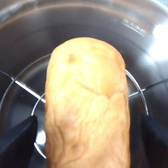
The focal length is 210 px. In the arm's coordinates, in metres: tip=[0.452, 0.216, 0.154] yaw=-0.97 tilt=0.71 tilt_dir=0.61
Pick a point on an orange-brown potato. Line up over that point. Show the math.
Orange-brown potato: pixel (87, 109)
Where the gripper would land: (90, 121)
Offset right in the image ≈ -0.001 m
Offset up in the image ≈ 0.003 m
Image right, in the arm's axes = (cos(yaw), sin(yaw)) = (cos(-0.97), sin(-0.97)) = (0.565, -0.825)
Image up, in the arm's axes = (-sin(yaw), cos(yaw)) = (0.825, 0.565)
Move = offset right · image right + offset up · image up = -0.001 · (0.565, -0.825) + 0.003 · (0.825, 0.565) = (0.002, 0.003) m
Target = tip + move = (0.452, 0.216) + (0.002, 0.003) = (0.454, 0.219) m
Length of the move = √(0.002² + 0.003²) = 0.004 m
Lined up to begin with (within 0.02 m)? 0.004 < 0.02, so yes
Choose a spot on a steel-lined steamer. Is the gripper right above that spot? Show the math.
Steel-lined steamer: pixel (159, 20)
Where the gripper would land: (90, 121)
Offset right in the image ≈ 0.035 m
Offset up in the image ≈ 0.050 m
Image right, in the arm's axes = (cos(yaw), sin(yaw)) = (cos(-0.97), sin(-0.97)) = (0.565, -0.825)
Image up, in the arm's axes = (-sin(yaw), cos(yaw)) = (0.825, 0.565)
Move = offset right · image right + offset up · image up = 0.035 · (0.565, -0.825) + 0.050 · (0.825, 0.565) = (0.061, -0.001) m
Target = tip + move = (0.452, 0.216) + (0.061, -0.001) = (0.513, 0.215) m
Length of the move = √(0.061² + (-0.001)²) = 0.061 m
Lined up (within 0.02 m)? 0.061 ≥ 0.02, so no
